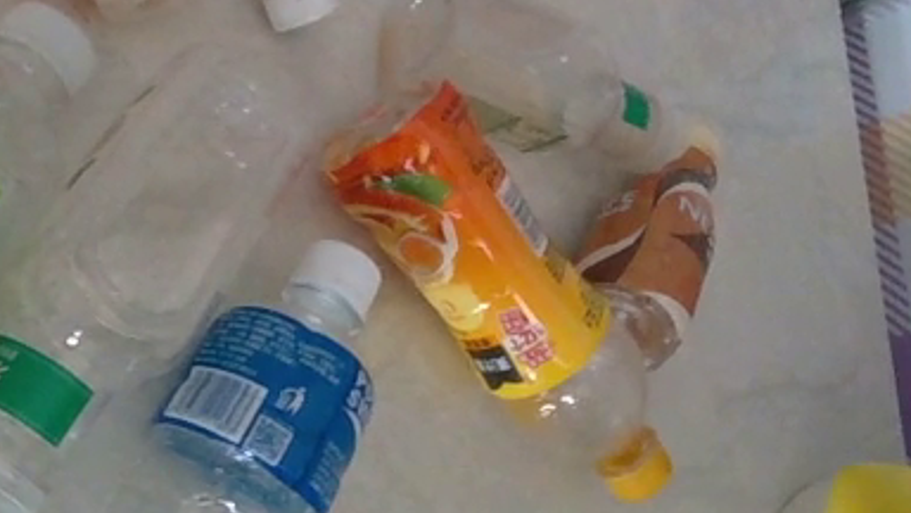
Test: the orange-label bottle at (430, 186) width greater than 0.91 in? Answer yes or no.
Yes
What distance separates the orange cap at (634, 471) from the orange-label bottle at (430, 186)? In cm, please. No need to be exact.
Straight line: 16 cm.
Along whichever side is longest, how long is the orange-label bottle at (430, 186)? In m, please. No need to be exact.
Approximately 0.12 m.
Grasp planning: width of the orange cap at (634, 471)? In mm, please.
Just about 30 mm.
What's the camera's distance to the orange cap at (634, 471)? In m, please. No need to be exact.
Roughly 0.40 m.
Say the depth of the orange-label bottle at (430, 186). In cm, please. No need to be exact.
35 cm, roughly.
